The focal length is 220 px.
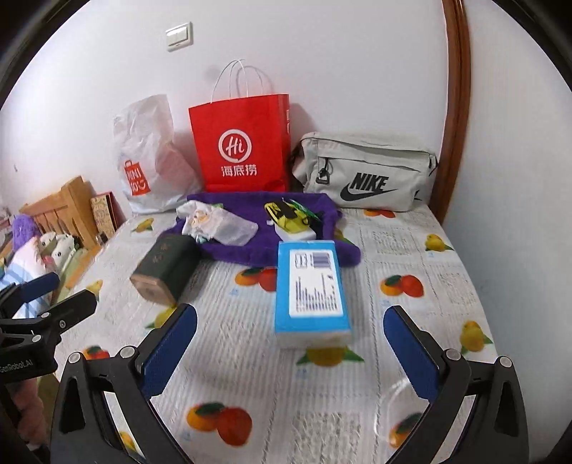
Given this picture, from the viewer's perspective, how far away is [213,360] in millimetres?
253

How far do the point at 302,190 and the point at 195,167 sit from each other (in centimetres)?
33.2

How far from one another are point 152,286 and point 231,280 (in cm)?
13.7

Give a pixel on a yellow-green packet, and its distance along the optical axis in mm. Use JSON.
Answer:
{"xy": [290, 214], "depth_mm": 402}

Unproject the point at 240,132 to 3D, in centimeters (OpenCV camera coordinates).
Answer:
(-11.7, -25.6, 45.6)

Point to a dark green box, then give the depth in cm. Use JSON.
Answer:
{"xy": [164, 268], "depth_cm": 30.4}

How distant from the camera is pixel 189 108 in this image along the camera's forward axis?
16.72 inches

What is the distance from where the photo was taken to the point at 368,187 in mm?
486

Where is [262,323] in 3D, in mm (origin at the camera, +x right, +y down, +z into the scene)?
(-40, 118, 304)

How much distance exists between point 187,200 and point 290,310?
0.427 meters

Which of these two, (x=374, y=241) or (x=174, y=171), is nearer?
(x=374, y=241)

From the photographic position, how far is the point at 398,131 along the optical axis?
20.76 inches

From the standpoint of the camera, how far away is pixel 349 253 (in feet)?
1.248

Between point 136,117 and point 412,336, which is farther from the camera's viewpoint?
point 136,117

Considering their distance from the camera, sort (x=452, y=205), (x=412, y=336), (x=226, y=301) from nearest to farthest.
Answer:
1. (x=412, y=336)
2. (x=226, y=301)
3. (x=452, y=205)

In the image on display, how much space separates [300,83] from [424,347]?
619 mm

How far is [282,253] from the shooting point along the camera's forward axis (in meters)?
0.328

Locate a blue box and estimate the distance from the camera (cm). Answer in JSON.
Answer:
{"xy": [311, 289], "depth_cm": 27.4}

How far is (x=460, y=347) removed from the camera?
231 mm

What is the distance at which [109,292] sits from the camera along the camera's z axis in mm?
331

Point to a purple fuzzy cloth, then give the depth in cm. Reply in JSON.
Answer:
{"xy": [343, 250], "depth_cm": 37.8}
